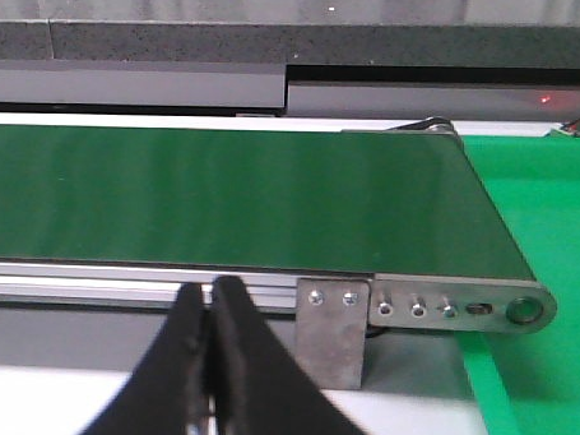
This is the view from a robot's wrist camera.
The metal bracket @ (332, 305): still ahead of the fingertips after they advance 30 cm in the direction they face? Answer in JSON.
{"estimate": false}
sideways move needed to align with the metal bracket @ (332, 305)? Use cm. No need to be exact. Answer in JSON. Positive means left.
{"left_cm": -6}
